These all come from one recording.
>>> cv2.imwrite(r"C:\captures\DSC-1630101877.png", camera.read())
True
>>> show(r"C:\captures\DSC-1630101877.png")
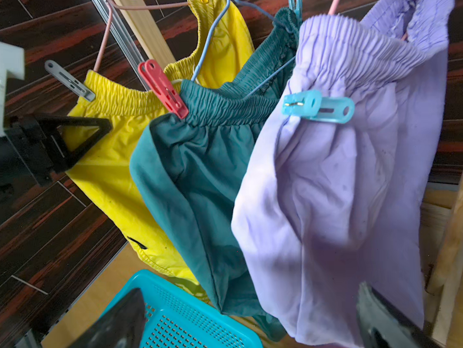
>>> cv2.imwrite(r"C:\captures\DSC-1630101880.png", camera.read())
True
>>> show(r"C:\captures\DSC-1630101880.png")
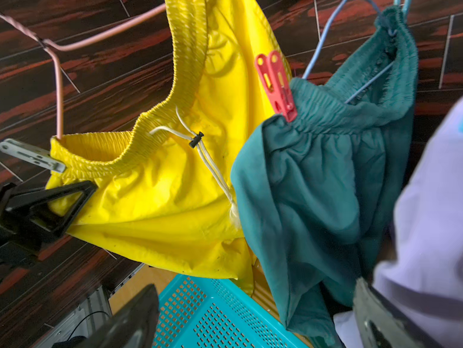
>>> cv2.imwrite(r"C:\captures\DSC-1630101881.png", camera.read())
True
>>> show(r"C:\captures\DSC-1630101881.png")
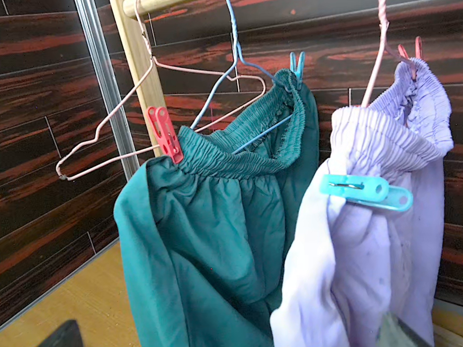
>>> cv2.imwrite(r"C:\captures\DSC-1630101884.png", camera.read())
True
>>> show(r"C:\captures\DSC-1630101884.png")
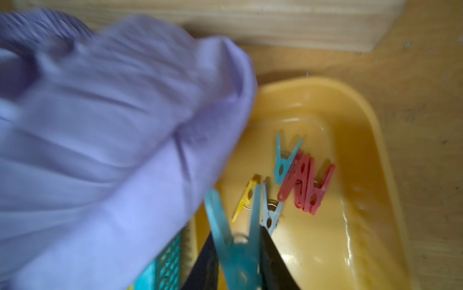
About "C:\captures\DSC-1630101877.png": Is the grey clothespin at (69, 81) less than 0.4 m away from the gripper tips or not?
yes

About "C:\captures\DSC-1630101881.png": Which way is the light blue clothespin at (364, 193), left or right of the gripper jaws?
right

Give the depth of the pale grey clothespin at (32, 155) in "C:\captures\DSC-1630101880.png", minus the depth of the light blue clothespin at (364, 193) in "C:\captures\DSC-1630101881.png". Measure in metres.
0.069 m

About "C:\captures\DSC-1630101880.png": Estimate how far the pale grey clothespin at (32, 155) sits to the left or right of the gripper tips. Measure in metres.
0.264 m left

